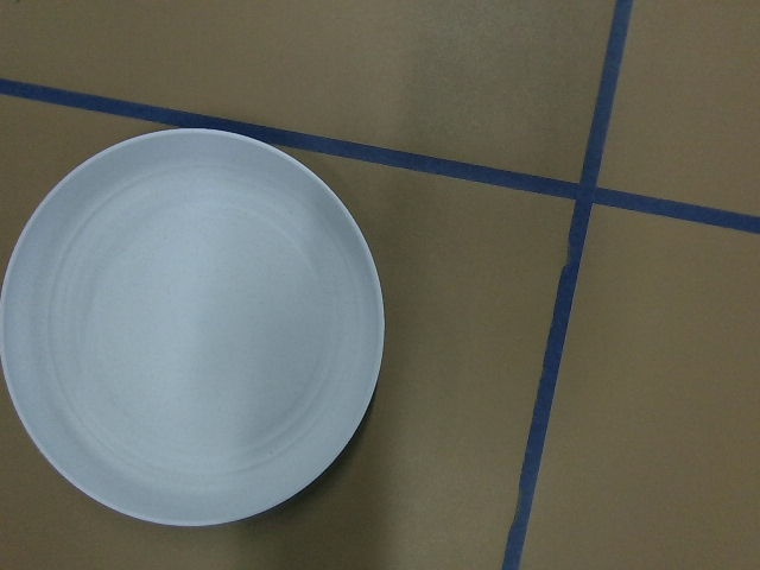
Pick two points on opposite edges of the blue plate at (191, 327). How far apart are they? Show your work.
Physical size ≈ 22.7 cm
Opposite edges: (192, 130), (192, 525)
Size in pixels = 525 - 130 = 395 px
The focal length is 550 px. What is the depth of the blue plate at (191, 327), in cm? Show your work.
Depth = focal length × physical size / size in pixels = 550 × 22.7 / 395 = 31.6 cm
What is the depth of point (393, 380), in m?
0.337
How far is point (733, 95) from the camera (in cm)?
32.7
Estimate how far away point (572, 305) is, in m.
0.331
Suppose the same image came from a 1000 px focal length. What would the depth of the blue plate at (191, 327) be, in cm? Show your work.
Depth = focal length × physical size / size in pixels = 1000 × 22.7 / 395 = 57.5 cm
